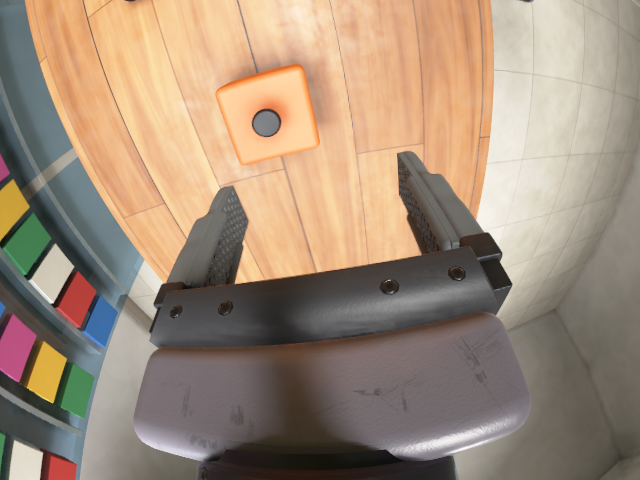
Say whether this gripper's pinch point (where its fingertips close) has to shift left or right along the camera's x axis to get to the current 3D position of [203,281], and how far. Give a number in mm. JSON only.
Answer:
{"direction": "left", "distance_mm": 44}

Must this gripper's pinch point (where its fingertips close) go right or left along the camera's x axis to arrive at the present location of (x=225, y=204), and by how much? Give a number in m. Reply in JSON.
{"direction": "left", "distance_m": 0.049}

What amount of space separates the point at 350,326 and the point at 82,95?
625 millimetres

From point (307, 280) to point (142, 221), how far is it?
0.629 meters

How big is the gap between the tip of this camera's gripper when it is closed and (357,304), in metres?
0.102

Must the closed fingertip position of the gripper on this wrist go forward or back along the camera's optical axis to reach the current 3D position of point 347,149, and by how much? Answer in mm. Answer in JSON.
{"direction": "forward", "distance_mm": 325}

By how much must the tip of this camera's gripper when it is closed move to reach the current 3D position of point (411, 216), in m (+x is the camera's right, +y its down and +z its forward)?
(0.048, 0.018, -0.022)

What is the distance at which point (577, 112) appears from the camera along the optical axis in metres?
1.105

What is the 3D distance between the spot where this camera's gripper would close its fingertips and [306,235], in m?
0.456

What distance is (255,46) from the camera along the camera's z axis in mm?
336

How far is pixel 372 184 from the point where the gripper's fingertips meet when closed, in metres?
0.404

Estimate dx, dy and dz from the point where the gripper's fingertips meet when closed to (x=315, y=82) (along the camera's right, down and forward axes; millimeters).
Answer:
(-6, -233, 237)

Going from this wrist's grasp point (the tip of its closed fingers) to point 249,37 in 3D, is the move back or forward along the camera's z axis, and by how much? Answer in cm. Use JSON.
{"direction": "forward", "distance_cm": 17.4}

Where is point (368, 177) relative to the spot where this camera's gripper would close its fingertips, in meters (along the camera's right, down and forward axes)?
(0.100, -0.096, 0.368)

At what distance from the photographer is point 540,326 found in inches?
122.24

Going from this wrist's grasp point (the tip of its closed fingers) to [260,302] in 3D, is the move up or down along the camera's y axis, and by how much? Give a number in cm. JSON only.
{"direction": "down", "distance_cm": 4.7}

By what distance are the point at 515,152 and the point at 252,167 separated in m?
1.727

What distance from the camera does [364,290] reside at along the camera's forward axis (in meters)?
0.062

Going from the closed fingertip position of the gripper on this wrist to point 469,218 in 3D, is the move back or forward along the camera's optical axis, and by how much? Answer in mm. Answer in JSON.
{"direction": "back", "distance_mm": 65}

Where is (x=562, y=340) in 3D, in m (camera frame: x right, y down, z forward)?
(3.945, 1.635, 2.774)
